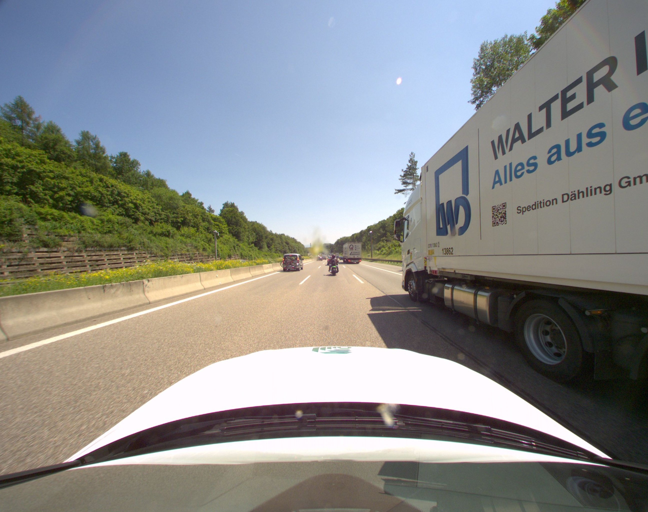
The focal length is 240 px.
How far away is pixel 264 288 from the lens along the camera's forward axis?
39.1 ft

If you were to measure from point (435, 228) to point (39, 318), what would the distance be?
910 centimetres

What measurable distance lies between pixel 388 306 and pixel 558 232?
487cm

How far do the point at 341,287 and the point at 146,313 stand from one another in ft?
25.1

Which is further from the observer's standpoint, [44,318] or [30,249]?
[30,249]

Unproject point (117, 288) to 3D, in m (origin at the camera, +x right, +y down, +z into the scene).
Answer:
(-6.26, 1.01, 7.21)

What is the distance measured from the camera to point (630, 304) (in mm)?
2278

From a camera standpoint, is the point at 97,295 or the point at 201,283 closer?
the point at 97,295

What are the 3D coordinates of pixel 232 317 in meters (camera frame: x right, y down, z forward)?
(-2.48, 1.59, 6.25)

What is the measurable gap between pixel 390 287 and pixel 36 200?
140 feet

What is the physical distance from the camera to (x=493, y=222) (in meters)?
3.80

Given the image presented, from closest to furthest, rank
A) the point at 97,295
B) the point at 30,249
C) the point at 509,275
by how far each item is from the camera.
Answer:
1. the point at 509,275
2. the point at 97,295
3. the point at 30,249

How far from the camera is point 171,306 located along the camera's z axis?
25.7 ft

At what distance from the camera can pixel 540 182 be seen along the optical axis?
9.67 ft

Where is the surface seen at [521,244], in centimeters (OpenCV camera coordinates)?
(260, -13, 327)

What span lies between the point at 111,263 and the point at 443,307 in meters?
41.2

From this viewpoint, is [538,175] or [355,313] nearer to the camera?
[538,175]

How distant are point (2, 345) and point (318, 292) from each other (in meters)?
8.06

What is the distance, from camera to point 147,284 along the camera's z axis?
8399mm

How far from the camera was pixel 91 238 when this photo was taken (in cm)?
3024

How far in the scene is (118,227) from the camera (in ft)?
113

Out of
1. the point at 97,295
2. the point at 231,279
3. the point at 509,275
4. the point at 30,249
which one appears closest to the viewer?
the point at 509,275

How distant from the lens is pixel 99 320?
6.17m
